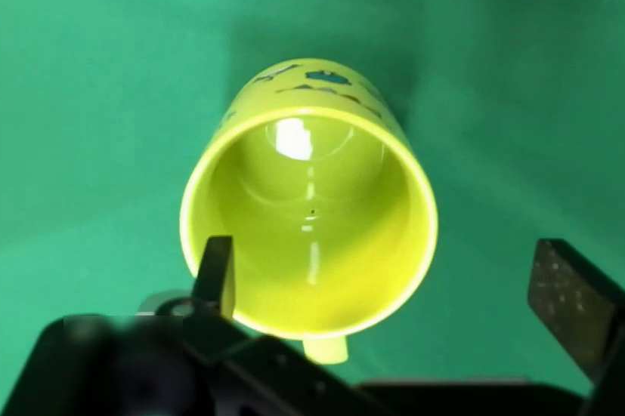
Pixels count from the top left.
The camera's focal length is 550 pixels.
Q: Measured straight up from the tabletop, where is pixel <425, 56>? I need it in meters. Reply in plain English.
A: Pixel <425, 56> is 0.000 metres above the tabletop.
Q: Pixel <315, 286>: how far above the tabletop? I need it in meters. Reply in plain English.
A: Pixel <315, 286> is 0.073 metres above the tabletop.
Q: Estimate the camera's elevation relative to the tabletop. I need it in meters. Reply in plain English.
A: The camera is 0.257 metres above the tabletop.
